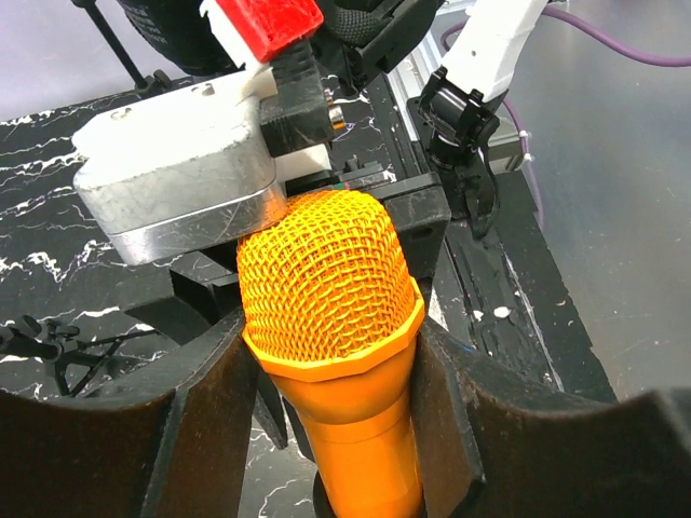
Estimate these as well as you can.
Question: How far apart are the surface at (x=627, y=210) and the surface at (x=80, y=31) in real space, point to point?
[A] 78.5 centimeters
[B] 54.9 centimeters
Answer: [A]

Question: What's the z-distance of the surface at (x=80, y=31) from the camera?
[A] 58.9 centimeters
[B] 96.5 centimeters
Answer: [A]

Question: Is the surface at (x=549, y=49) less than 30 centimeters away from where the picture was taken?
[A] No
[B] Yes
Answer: [A]

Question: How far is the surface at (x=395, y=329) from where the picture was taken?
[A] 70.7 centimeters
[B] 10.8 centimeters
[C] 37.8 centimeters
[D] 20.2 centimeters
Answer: [B]

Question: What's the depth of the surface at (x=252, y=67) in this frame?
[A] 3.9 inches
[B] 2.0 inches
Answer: [A]

